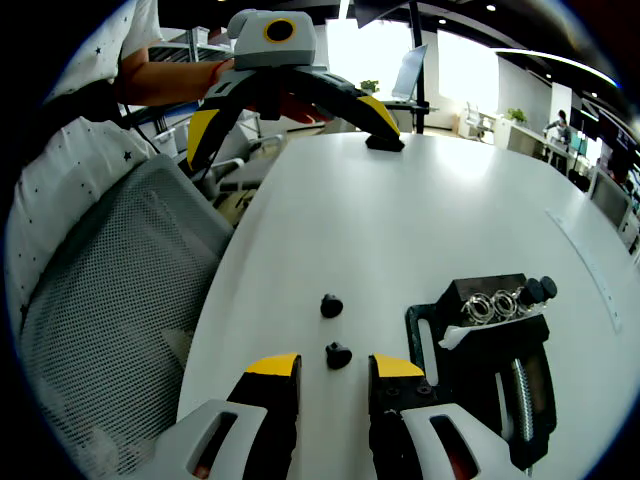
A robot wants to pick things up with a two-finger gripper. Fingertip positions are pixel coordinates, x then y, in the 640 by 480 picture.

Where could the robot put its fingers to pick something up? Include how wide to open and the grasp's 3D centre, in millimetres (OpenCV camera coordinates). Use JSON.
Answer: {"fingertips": [[308, 311], [354, 304]], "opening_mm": 39, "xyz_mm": [2, 43, 175]}

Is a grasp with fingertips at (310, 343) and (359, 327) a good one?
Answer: No

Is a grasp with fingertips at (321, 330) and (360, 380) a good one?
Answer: Yes

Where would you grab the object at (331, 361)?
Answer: [[312, 360], [365, 351]]

